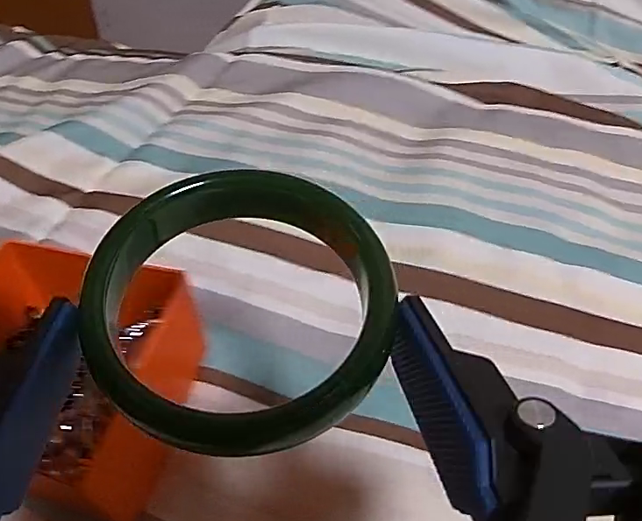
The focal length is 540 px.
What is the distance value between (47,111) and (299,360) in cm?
31.8

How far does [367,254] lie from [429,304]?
0.155 meters

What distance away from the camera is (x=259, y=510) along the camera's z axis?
0.653ft

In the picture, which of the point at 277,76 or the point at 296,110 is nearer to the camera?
the point at 296,110

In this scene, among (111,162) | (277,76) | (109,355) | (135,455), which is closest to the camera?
(109,355)

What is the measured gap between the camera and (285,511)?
0.198m

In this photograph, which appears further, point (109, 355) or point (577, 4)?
point (577, 4)

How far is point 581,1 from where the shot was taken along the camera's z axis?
0.689m

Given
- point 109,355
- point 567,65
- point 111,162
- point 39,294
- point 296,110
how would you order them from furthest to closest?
point 567,65 → point 296,110 → point 111,162 → point 39,294 → point 109,355

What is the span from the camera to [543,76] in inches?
17.48

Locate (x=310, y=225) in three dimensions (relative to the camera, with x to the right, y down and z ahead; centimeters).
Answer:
(-0.3, -0.9, 13.5)

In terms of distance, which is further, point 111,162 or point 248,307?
point 111,162

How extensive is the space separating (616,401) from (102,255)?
235 mm

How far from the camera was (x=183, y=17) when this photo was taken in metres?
1.386

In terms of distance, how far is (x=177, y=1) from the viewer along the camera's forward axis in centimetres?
135.0

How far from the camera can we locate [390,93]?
0.398 metres

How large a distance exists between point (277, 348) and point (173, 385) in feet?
0.189

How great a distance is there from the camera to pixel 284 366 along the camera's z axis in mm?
248

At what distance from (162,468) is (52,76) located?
0.406 meters

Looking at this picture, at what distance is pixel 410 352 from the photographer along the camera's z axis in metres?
0.109

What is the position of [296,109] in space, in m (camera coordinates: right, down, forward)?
(-0.016, -0.109, 0.379)

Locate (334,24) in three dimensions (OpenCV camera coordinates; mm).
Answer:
(19, -233, 502)

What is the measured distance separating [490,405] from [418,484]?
13.5 cm
